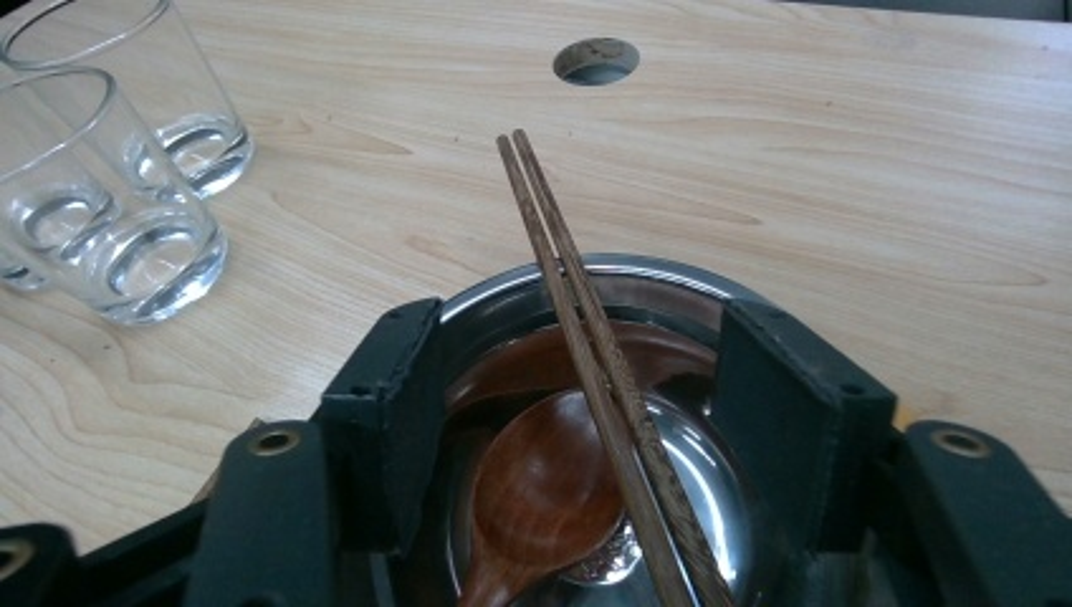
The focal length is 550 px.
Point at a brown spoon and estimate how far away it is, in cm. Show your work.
Position in the image: (544, 486)
Edge pixels: (490, 448), (561, 568)
Apparent size = √((561 − 490)² + (568 − 448)²) = 139 px
Physical size ≈ 3.9 cm
Distance = focal length × physical size / apparent size = 550 × 3.9 / 139 = 15.4 cm
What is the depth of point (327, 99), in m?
0.33
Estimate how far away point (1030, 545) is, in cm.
5.2
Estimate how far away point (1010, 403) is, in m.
0.17
